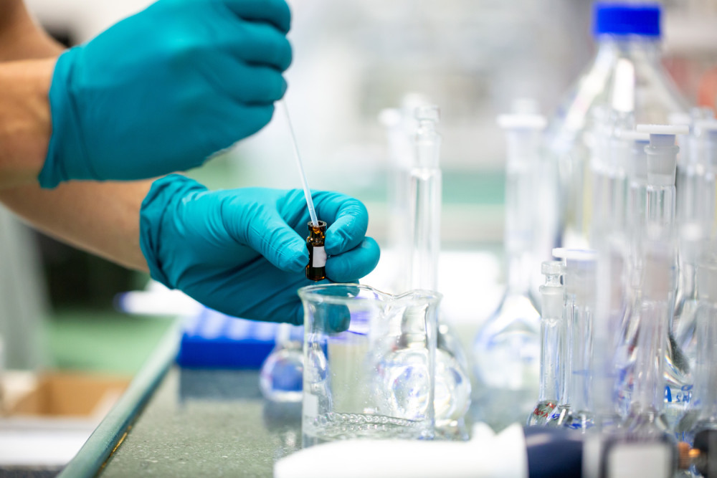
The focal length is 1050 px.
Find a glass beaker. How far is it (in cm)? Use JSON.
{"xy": [368, 362], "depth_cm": 52.2}
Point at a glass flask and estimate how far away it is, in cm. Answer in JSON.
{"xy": [428, 266], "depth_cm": 60.5}
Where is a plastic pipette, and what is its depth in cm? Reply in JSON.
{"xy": [301, 168], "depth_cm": 59.8}
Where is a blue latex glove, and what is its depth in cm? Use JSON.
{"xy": [247, 244], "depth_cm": 60.8}
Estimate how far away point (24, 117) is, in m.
0.570
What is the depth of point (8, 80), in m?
0.571
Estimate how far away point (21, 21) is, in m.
0.752
